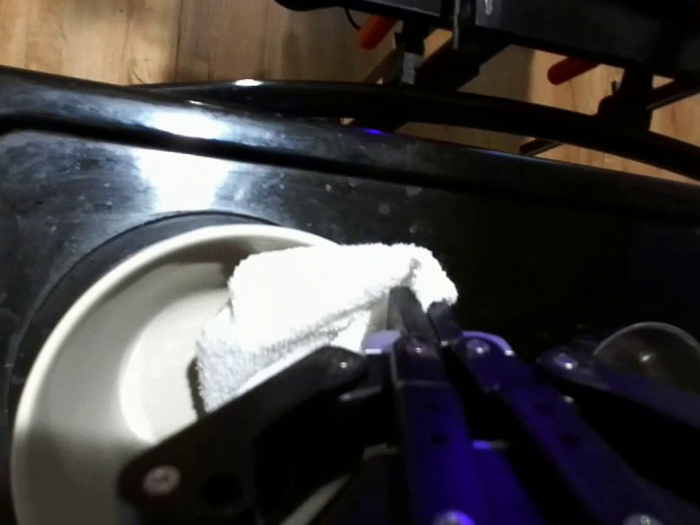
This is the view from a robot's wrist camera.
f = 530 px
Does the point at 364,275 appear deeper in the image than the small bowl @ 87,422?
No

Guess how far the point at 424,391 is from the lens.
Approx. 0.103m

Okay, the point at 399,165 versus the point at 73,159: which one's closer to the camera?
The point at 73,159

